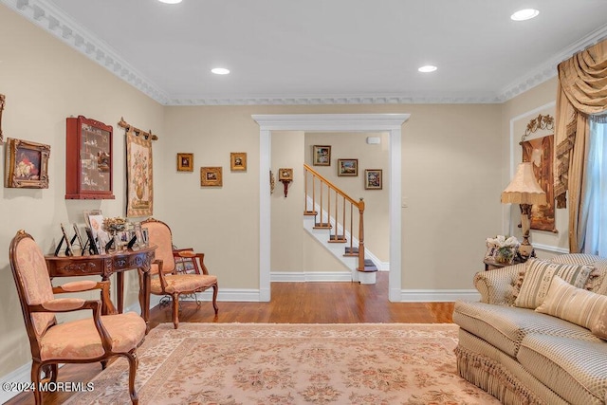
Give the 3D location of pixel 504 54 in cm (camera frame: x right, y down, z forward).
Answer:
(184, -136, 364)

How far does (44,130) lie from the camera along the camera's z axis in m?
2.91

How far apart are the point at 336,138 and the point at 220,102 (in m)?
3.14

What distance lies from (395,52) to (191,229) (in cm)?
326

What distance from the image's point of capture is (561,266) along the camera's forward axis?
2879mm

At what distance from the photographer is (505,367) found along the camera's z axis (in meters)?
2.46

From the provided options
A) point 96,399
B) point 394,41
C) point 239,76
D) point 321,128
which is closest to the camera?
point 96,399

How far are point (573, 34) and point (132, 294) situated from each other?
4.85 metres

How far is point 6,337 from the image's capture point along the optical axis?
255cm

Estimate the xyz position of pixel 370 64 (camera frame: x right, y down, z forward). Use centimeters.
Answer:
(65, -135, 388)

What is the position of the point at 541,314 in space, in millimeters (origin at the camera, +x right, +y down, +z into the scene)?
(1616, 761, 2701)

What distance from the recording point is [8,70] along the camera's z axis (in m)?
2.56

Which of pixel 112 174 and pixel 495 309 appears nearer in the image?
pixel 495 309

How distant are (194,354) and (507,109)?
447 cm

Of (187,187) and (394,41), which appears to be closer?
(394,41)

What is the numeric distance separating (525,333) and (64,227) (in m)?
3.22

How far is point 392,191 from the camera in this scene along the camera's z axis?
506cm

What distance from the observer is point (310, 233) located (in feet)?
22.4

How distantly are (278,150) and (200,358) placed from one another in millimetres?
3922

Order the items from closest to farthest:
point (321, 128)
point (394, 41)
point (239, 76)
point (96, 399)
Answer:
1. point (96, 399)
2. point (394, 41)
3. point (239, 76)
4. point (321, 128)

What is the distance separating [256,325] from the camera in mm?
4086

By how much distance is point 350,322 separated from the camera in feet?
14.0
